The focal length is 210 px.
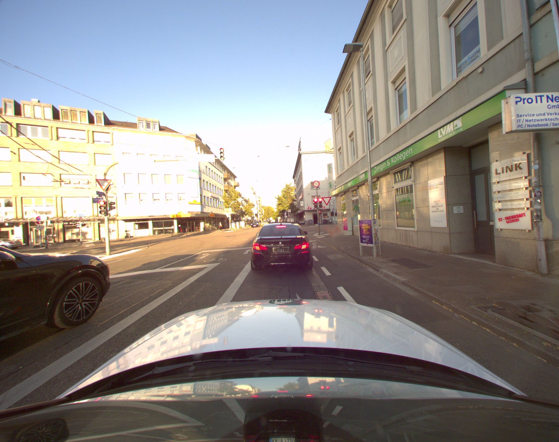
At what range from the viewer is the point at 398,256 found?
6.75m

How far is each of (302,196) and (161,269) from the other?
143 feet

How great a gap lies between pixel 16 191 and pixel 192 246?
31.3 meters

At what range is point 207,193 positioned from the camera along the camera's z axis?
41.6m

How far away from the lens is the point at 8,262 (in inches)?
98.2

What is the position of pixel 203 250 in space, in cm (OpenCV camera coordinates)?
(-439, 167, 1149)

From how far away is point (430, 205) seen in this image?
7.07 metres

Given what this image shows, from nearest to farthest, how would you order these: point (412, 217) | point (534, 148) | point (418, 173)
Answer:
point (534, 148) → point (418, 173) → point (412, 217)

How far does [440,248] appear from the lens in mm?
6774

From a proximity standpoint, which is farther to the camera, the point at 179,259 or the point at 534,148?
the point at 179,259

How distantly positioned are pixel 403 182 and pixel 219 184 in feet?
154

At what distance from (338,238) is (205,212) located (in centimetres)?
3207

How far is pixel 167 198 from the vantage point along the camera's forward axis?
34.1 meters

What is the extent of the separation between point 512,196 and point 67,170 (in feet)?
141

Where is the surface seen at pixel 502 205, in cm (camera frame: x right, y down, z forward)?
(501, -32, 477)

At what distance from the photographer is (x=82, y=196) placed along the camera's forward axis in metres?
29.6

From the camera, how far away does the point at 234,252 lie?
1052cm

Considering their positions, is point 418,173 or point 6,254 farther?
point 418,173

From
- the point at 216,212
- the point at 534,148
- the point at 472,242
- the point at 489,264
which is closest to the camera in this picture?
the point at 534,148

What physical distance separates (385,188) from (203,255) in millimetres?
9177

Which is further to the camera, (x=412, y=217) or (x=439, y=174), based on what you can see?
(x=412, y=217)

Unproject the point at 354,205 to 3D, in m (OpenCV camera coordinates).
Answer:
(5.08, -1.03, 14.97)

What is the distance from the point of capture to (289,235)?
18.8ft
